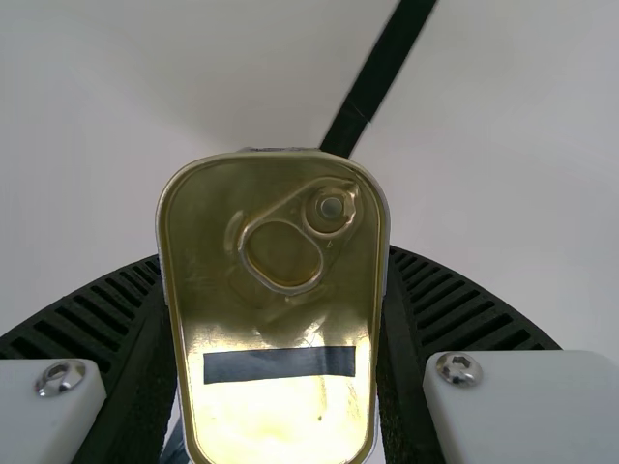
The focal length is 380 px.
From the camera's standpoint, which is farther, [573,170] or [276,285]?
[573,170]

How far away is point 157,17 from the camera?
195 millimetres

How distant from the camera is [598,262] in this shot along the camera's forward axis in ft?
0.808

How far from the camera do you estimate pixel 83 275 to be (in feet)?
0.697

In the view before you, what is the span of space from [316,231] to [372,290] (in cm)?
2.0

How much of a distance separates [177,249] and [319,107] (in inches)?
5.80

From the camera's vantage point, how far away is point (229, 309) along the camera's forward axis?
0.092 m

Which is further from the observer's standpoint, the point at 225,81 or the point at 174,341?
the point at 225,81

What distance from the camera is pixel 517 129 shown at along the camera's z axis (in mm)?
225

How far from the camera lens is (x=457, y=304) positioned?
0.088 metres

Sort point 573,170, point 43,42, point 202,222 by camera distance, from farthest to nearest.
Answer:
point 573,170 → point 43,42 → point 202,222

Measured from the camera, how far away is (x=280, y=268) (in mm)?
91

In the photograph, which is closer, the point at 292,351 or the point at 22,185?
the point at 292,351

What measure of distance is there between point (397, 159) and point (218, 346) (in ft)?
0.535

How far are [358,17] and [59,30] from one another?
0.155 metres

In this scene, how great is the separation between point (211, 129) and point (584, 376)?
0.193 meters

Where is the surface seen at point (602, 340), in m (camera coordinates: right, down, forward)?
(0.200, 0.075, 0.257)

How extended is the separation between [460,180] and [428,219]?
0.030 metres

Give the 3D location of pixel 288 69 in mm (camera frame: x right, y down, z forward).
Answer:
(-12, -88, 206)

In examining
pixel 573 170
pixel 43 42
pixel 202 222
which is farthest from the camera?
pixel 573 170

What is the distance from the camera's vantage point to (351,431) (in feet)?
0.325

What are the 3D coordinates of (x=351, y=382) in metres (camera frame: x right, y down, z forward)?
(0.011, 0.039, 0.097)

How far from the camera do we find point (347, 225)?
0.296 ft
